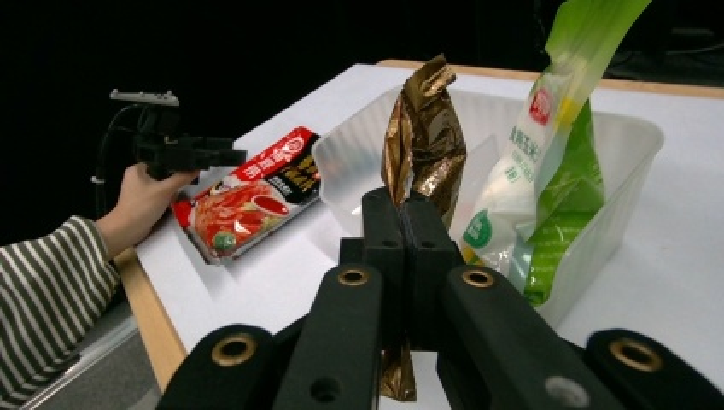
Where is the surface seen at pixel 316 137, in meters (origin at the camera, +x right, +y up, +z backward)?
(-0.058, 0.088, -0.485)

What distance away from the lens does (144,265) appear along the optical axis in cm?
44.7

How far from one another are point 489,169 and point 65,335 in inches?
18.46

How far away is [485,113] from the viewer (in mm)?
317

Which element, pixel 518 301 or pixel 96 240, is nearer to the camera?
pixel 518 301

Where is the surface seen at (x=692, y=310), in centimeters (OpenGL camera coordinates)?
(20.2, -6.4, -22.5)

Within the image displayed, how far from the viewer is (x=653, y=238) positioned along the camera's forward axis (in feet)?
0.877

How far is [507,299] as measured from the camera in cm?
6.6

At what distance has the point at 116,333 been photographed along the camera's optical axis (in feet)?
4.394

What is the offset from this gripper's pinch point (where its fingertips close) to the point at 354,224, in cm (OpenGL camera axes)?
(-1.5, -1.1, -21.4)

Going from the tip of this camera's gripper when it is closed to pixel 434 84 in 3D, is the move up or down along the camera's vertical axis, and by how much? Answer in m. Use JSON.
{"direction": "up", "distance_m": 0.044}

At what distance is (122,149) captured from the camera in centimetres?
99.2

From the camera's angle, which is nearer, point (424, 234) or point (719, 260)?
point (424, 234)

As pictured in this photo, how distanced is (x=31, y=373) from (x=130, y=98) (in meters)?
0.304

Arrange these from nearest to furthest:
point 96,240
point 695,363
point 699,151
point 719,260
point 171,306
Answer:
1. point 695,363
2. point 719,260
3. point 699,151
4. point 171,306
5. point 96,240

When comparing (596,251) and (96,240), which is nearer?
(596,251)

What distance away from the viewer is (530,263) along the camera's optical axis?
0.206 meters

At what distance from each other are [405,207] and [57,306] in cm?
46.0

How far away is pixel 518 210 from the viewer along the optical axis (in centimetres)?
19.3

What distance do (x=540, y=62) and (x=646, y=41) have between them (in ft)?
1.261

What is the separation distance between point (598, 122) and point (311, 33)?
127.8cm

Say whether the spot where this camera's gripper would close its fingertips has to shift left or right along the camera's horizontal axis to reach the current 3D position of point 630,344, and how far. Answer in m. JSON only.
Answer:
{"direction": "right", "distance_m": 0.033}

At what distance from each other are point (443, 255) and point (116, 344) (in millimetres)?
1590

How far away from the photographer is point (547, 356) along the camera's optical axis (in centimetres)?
5.2

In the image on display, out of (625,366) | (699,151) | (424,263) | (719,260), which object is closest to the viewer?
(625,366)

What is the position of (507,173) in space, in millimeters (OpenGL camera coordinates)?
(97, 21, -246)

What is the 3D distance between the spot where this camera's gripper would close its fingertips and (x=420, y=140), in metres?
0.032
